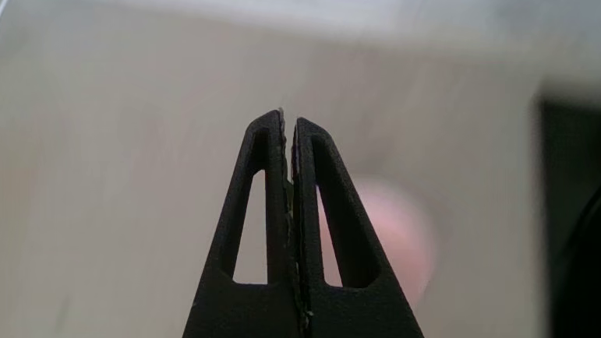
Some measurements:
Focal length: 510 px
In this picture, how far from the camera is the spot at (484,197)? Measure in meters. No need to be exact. about 0.53 meters
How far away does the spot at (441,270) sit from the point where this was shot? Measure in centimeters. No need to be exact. about 47 centimeters
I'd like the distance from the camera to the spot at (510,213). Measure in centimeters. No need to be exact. about 51 centimeters
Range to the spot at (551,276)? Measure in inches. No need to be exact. about 18 inches
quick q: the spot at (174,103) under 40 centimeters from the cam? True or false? false
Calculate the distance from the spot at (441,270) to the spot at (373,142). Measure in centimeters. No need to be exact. about 16 centimeters
